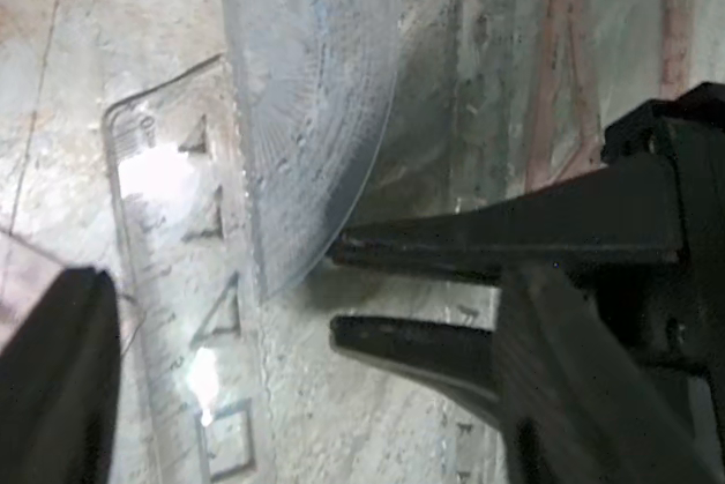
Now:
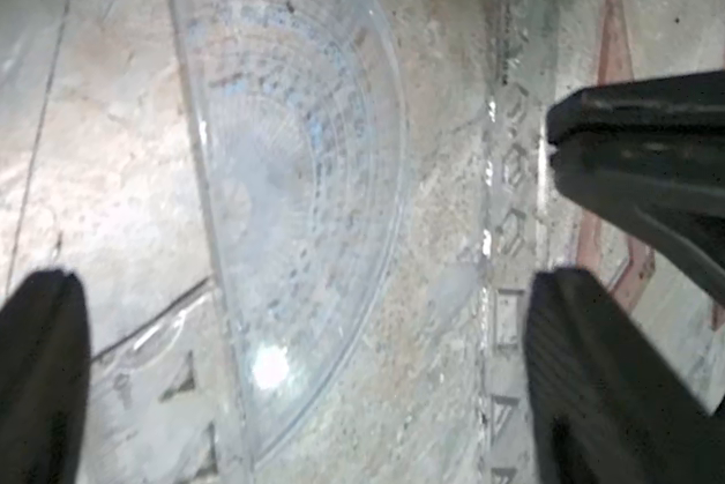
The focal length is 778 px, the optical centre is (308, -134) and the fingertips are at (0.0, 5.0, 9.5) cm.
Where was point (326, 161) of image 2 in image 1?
out of view
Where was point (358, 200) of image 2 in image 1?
[346, 20]
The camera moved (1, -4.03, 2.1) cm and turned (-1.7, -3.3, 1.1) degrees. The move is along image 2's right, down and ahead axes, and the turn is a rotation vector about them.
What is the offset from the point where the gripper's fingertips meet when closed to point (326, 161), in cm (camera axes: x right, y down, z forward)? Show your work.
Same point in image 1: out of view, so can't triangulate
Depth by eye ~ 16.9 cm
Right of the camera ~ 0.4 cm
Down from the camera ~ 6.0 cm
From the fingertips = (right, down, depth) - fingertips = (0.4, 6.0, 16.9) - (0.0, 5.0, 9.5) = (0.4, 1.0, 7.4) cm
Would closing now pinch that exact spot? no
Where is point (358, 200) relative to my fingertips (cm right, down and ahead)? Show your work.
Same point in image 1: (346, 20)
Lens distortion: small
Corrected for the turn = (346, 20) rotated by (1.7, 3.3, -1.1) degrees = (393, -4)
Shift in y = -4 - 200 = -204 px
Pixels from centre = -4 - (-134) = 130 px
Depth = (focal length * move down - pixels from centre * move ahead) / shift = (778 * (-4.03) - 130 * 2.1) / (-204) = (-3135.34 - 273) / (-204) = -3408.34 / (-204) = 16.7 cm
Right of the camera ~ 1.1 cm
Down from the camera ~ 6.7 cm
From the fingertips = (right, down, depth) - fingertips = (1.1, 6.7, 16.7) - (0.0, 5.0, 9.5) = (1.1, 1.7, 7.2) cm
Would closing now pinch that exact spot? no
